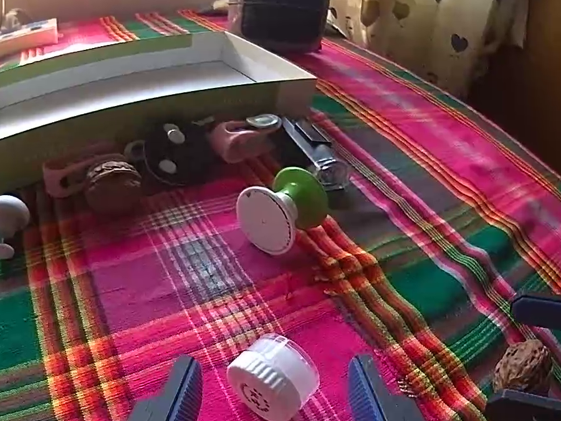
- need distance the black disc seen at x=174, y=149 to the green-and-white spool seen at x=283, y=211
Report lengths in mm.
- 86 mm
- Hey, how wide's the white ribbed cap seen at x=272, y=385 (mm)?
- 26 mm
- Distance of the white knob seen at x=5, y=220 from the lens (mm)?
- 151 mm
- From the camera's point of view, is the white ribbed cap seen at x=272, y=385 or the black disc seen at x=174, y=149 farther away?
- the black disc
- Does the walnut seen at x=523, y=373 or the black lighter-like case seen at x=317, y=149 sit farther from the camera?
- the black lighter-like case
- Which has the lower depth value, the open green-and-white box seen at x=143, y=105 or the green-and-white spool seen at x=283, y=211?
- the green-and-white spool
